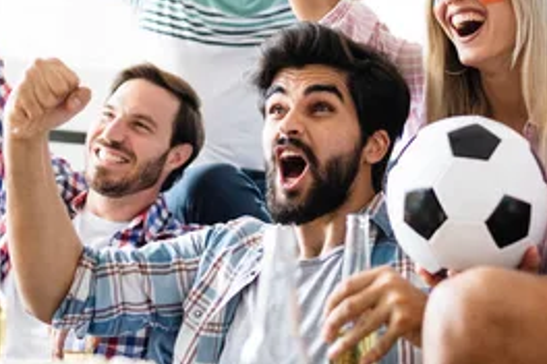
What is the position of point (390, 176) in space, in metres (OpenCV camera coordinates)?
(0.19, -0.01, 1.65)

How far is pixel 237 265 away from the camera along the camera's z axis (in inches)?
68.5

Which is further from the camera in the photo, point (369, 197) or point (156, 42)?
point (156, 42)

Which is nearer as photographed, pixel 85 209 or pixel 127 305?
pixel 127 305

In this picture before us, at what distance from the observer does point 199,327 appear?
173cm

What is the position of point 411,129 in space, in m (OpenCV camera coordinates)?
(0.27, -0.10, 2.00)

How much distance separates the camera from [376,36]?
2.09 meters

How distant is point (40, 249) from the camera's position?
1642 mm

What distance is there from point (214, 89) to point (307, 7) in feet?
1.95

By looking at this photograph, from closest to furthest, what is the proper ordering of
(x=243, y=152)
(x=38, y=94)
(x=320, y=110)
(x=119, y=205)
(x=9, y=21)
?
(x=38, y=94)
(x=320, y=110)
(x=119, y=205)
(x=243, y=152)
(x=9, y=21)

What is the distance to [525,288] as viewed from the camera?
48.1 inches

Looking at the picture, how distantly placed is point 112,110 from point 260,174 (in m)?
0.50

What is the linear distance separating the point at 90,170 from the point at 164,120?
192 mm

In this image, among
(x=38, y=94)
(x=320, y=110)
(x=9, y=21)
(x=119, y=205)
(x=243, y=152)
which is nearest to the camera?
(x=38, y=94)

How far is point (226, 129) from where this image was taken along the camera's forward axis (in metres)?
2.70

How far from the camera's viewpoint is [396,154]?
1.87m

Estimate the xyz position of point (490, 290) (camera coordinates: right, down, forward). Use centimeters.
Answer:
(26, 13, 122)

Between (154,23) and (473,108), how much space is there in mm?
1111

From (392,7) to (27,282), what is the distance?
3756mm

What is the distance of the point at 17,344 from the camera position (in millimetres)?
2052

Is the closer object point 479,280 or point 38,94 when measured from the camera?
point 479,280

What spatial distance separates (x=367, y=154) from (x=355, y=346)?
545 millimetres

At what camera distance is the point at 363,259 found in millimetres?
1414
